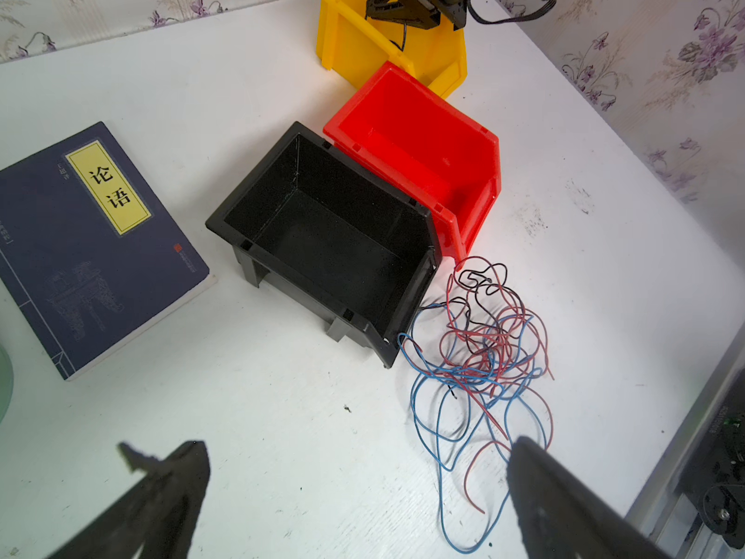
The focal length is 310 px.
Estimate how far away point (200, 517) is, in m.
0.234
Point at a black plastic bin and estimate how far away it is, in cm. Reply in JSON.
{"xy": [319, 226], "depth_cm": 32.9}
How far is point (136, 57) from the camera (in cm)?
35.1
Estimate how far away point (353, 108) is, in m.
0.295
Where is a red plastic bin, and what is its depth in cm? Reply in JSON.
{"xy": [397, 129], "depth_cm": 36.6}
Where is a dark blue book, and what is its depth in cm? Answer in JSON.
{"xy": [92, 257], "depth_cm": 26.6}
